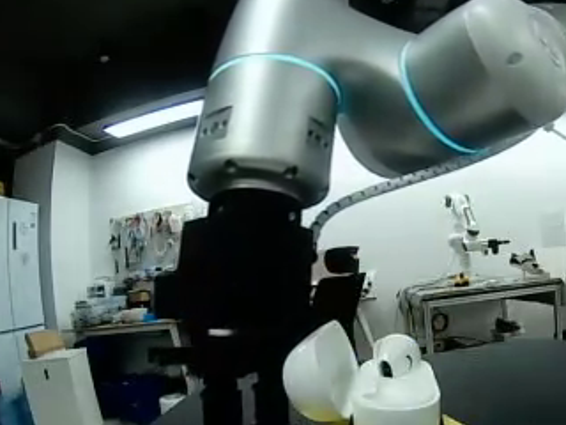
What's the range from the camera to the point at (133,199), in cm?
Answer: about 362 centimeters
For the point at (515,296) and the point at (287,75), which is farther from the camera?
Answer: the point at (515,296)
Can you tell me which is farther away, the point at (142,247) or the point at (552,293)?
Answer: the point at (142,247)
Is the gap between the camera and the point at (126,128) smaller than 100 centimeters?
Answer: no
